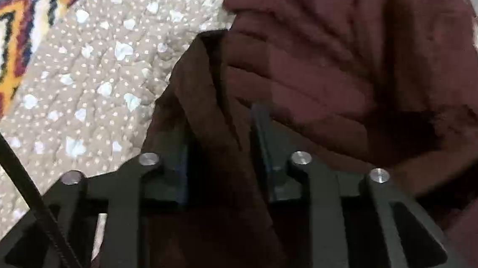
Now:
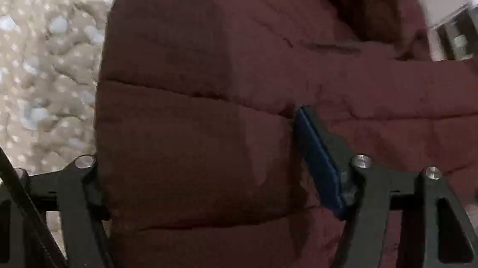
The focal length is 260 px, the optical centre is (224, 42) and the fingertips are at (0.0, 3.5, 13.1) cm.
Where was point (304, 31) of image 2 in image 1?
[328, 114]
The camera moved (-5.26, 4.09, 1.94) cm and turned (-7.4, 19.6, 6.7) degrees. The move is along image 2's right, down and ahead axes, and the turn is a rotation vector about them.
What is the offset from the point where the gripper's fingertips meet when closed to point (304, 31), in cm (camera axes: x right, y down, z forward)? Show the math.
In image 1: (328, 114)
Lens distortion: too large to triangulate
Depth by eye ≈ 22.0 cm
Right of the camera ≈ 7.0 cm
Down from the camera ≈ -1.0 cm
From the fingertips = (right, down, depth) - fingertips = (7.0, -1.0, 22.0) - (0.0, 3.5, 13.1) = (7.0, -4.5, 8.9) cm
Is that point where the fingertips would close? no
